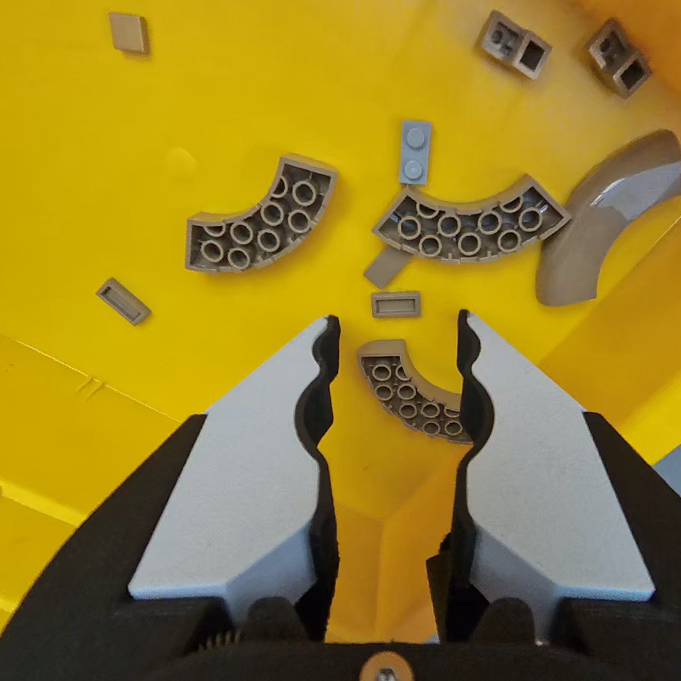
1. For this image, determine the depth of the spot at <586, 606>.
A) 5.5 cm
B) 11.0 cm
A)
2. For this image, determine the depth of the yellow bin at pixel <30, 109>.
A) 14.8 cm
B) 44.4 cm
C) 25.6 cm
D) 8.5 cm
A)
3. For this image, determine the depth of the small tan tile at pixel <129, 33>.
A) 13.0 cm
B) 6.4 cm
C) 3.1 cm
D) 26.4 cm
A)
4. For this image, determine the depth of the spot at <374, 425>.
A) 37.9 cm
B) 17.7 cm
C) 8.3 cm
B)
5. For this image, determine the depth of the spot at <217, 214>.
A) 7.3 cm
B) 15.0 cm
B)
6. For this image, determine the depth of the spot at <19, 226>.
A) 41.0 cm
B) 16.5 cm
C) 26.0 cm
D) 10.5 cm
B)
